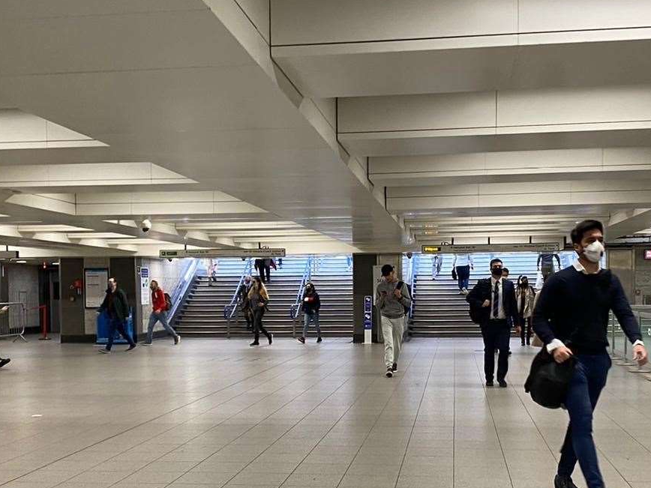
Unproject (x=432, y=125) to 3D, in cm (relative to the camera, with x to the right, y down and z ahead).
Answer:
(100, -110, 788)

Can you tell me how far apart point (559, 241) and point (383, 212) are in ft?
47.2

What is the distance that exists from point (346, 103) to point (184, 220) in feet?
28.9

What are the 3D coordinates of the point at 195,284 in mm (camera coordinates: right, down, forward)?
(-5404, 1706, 34350)

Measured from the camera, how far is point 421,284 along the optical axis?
34629mm

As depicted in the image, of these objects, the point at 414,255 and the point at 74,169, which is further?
the point at 414,255

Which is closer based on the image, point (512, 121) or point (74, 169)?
point (512, 121)

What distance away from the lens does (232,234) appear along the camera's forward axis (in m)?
23.8

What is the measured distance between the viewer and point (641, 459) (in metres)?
6.89

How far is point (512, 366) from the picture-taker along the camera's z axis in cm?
1582

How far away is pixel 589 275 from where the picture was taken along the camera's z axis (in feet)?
18.2

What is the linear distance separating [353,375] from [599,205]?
5.06 metres

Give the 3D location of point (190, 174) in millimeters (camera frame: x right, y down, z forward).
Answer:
(-1541, -787, 9574)

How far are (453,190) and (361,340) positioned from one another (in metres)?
11.0

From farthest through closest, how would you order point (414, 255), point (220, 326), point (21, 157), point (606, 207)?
point (414, 255)
point (220, 326)
point (606, 207)
point (21, 157)

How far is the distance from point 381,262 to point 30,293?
14448mm

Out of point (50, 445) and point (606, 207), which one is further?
point (606, 207)

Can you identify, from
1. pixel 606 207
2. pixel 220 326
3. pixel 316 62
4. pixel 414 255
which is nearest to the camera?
pixel 316 62

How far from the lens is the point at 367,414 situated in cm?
963

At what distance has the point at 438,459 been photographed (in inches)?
273

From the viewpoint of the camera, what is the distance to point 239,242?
1070 inches

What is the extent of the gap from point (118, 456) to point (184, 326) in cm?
2393

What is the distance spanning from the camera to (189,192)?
1483 cm
